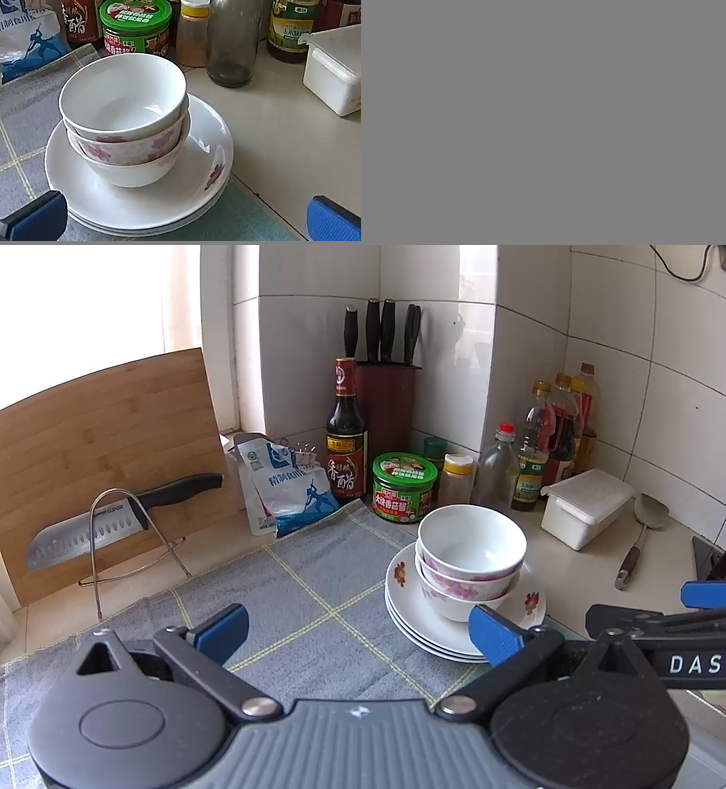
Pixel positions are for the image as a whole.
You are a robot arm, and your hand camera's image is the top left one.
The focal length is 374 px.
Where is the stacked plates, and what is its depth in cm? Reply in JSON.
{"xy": [150, 203], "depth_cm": 34.2}
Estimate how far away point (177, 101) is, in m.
0.30
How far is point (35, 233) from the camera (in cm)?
10.7
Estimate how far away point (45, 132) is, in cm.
43.5
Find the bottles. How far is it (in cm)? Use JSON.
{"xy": [233, 27], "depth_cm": 46.7}
